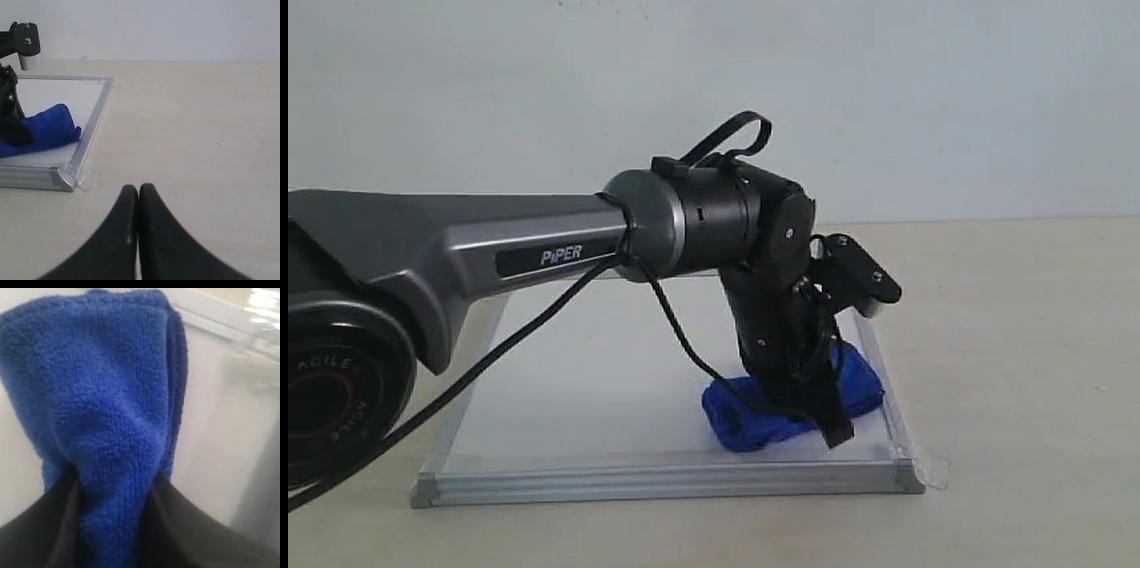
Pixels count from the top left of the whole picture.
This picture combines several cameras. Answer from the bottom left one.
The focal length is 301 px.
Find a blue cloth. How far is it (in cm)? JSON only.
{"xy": [100, 411], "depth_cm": 9.4}
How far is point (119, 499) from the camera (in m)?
0.096
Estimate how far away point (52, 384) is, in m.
0.095
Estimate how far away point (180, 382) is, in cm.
12.4
